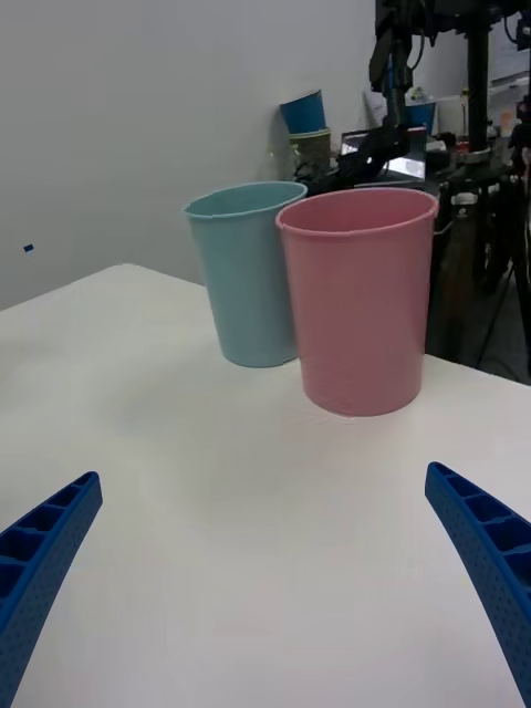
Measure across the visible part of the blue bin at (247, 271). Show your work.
Physical size: about 26.5 cm
Opposite edges: (246, 185), (246, 366)
Size in the image = 366 - 185 = 181 px
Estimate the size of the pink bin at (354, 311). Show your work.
Physical size: about 26.8 cm
Opposite edges: (357, 188), (357, 416)
Size in the image = 416 - 188 = 228 px
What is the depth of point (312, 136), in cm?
195.0
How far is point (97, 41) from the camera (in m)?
1.38
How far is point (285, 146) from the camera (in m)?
2.07
